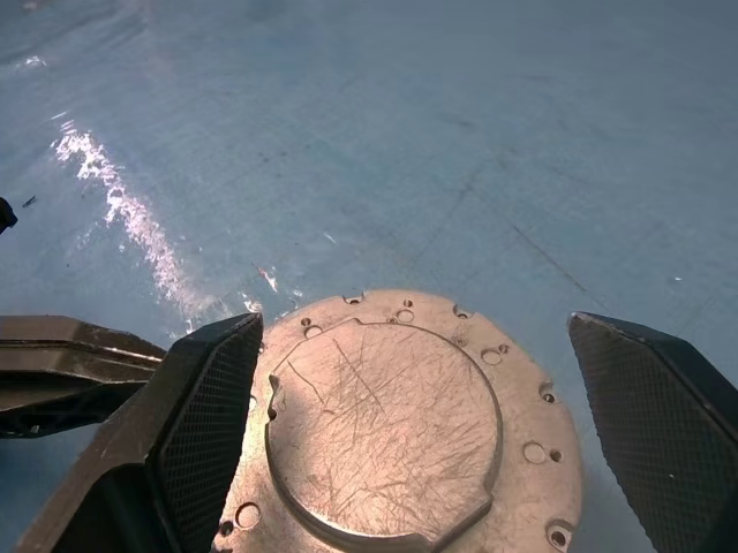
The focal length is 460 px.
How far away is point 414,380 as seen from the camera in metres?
0.11

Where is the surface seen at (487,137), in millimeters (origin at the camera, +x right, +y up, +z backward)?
(70, 78, -255)

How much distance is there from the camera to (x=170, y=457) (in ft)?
0.20

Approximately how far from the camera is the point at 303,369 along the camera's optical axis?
117 millimetres

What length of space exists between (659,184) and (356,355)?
0.602ft

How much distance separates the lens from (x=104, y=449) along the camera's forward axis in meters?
0.06

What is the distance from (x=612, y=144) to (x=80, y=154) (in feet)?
1.08

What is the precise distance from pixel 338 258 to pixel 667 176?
16.3 centimetres

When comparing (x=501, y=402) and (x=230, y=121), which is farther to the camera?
(x=230, y=121)

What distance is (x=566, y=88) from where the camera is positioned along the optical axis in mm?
276

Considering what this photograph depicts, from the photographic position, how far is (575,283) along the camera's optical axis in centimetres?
18.6

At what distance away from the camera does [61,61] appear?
0.41 m

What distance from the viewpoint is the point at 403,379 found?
0.11 metres

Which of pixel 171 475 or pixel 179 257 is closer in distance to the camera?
pixel 171 475

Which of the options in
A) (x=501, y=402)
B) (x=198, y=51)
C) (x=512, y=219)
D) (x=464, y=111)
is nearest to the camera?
(x=501, y=402)

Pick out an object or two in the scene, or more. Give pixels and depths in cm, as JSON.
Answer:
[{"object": "lid", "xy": [385, 432], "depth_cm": 10.2}]

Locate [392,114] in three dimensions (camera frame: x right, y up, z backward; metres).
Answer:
(0.018, 0.101, -0.284)

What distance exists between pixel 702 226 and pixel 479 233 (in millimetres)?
95
